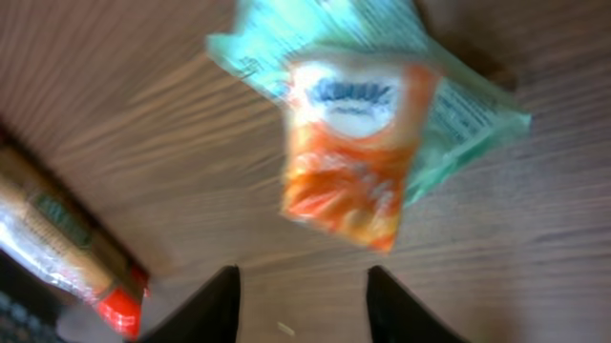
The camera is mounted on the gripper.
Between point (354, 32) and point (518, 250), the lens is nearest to point (354, 32).
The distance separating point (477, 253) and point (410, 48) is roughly 14.0 cm.
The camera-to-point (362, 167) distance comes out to 11.6 cm.
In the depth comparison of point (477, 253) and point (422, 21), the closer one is point (422, 21).
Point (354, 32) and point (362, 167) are 5.3 cm apart.
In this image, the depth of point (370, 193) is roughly 11.9 cm.
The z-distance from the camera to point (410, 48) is 11.8 cm.
